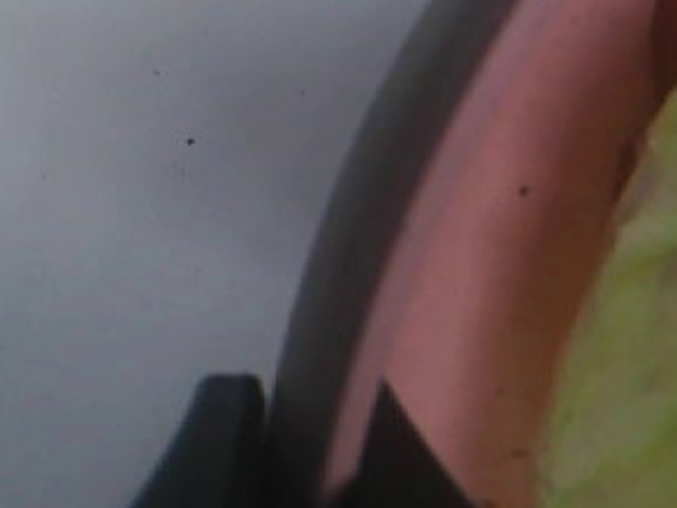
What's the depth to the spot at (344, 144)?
29.0 centimetres
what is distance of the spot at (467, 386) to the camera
12.0 centimetres
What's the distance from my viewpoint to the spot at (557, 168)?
11.8 centimetres
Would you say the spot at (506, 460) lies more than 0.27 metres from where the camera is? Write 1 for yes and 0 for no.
0
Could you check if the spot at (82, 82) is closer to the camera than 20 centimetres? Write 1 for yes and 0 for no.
0
